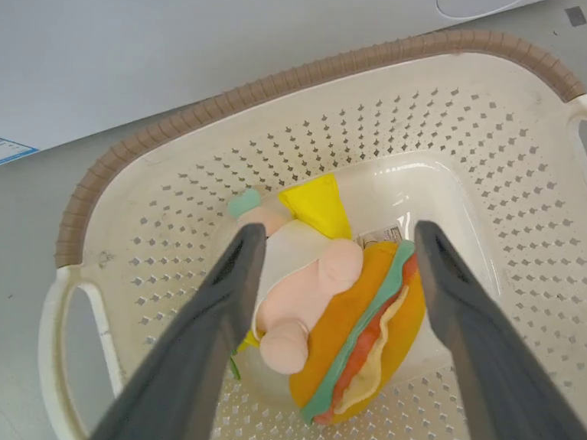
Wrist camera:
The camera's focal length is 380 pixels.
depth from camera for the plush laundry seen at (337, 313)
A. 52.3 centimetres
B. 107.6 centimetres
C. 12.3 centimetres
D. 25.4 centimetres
D. 25.4 centimetres
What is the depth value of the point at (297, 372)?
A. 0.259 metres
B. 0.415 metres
A. 0.259 metres
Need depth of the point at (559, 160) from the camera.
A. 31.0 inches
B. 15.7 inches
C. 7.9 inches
C. 7.9 inches
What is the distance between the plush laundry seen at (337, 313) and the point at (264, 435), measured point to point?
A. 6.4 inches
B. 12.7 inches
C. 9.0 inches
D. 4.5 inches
D. 4.5 inches
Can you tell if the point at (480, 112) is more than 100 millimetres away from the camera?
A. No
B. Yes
B. Yes
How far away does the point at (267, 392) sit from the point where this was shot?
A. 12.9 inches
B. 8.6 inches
A. 12.9 inches
